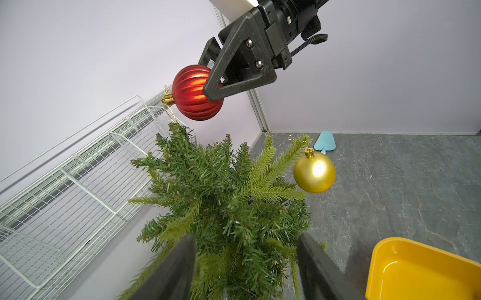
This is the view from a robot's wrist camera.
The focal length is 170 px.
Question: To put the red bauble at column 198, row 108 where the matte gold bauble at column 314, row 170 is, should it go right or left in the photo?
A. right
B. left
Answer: A.

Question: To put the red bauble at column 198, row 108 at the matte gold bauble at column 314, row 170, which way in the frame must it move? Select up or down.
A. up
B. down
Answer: B.

